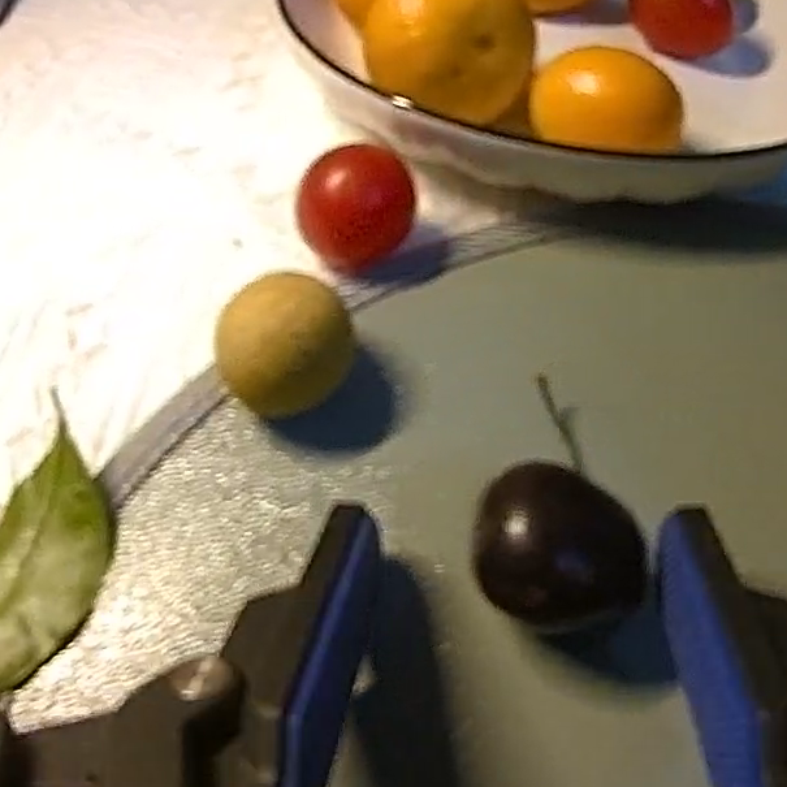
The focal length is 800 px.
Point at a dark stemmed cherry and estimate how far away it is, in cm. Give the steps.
Location: (558, 562)
Endpoints: (473, 567), (599, 486)
Size in the image = sqrt((599 - 473)^2 + (567 - 486)^2) = 150 px
Real size: about 2.2 cm
Distance = focal length * real size / size in the image = 800 * 2.2 / 150 = 11.7 cm
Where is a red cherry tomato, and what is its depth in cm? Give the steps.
Location: (357, 204)
Endpoints: (312, 252), (403, 161)
Size in the image = sqrt((403 - 312)^2 + (252 - 161)^2) = 129 px
Real size: about 2.7 cm
Distance = focal length * real size / size in the image = 800 * 2.7 / 129 = 16.7 cm
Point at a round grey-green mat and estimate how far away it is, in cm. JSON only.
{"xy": [779, 402], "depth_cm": 16.2}
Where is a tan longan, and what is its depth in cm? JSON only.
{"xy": [281, 344], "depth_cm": 13.2}
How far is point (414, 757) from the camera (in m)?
0.110
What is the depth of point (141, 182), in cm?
18.6
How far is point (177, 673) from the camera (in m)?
0.076
